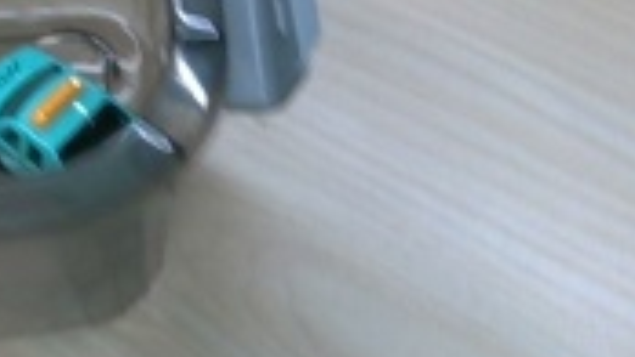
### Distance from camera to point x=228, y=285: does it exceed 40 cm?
No.

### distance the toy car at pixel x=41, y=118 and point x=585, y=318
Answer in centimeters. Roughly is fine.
19 cm.

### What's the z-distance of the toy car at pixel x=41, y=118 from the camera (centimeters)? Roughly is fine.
24 cm.

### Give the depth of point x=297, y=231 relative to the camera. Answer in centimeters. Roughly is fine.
27 cm.

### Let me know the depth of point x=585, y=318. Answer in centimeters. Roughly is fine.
27 cm.

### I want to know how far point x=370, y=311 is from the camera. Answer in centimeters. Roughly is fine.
27 cm.

